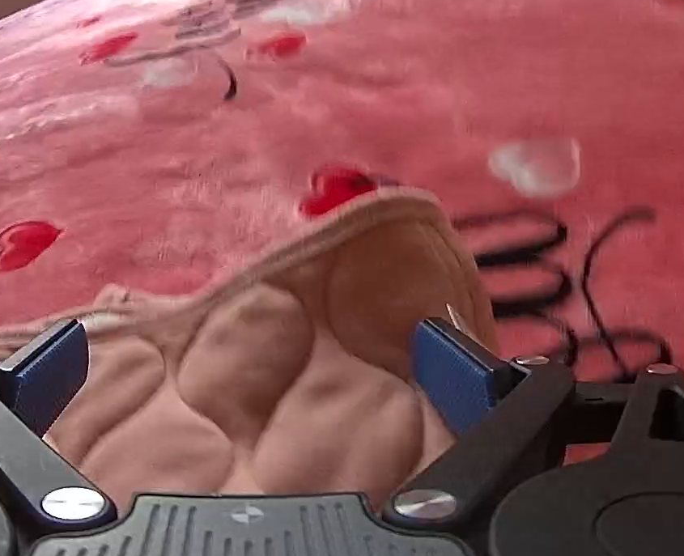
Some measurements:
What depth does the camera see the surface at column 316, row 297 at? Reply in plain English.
Around 16.4 centimeters.
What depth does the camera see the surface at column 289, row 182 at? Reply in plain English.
Around 36.0 centimeters.
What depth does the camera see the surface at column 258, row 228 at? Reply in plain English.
Around 33.4 centimeters.
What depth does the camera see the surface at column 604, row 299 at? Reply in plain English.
Around 23.0 centimeters.
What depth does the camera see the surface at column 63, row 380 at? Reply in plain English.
Around 11.7 centimeters.
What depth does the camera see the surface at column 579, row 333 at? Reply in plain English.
Around 22.0 centimeters.
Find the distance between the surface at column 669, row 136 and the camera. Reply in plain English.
Its depth is about 30.0 centimeters.
